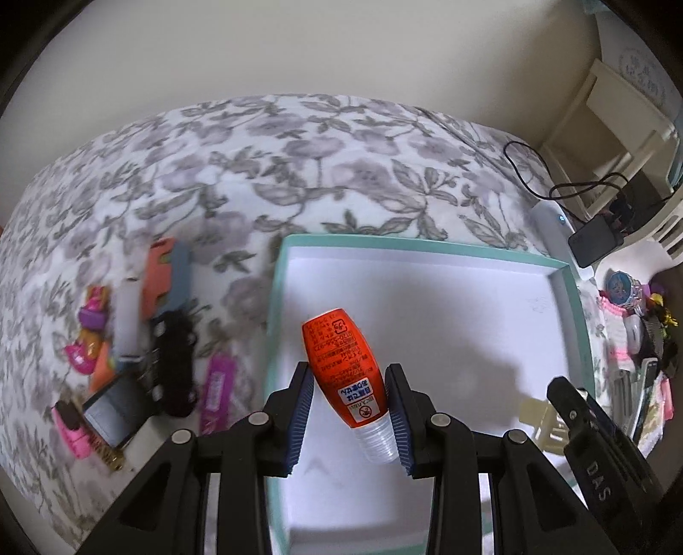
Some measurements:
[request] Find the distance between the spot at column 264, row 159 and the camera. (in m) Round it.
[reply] 0.24
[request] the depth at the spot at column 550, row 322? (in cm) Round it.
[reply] 21
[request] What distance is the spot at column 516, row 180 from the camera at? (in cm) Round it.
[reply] 29
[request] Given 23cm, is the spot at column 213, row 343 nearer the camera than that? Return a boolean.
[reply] True
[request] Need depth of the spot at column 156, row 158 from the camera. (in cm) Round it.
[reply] 24
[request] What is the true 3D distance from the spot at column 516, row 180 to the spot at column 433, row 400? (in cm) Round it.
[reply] 33
